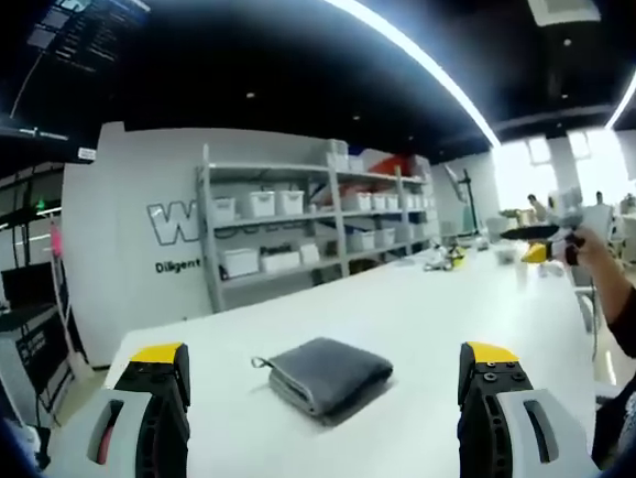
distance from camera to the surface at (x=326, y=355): 40.6 cm
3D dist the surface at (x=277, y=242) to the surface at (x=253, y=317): 231.6 cm
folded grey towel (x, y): (x=328, y=372)
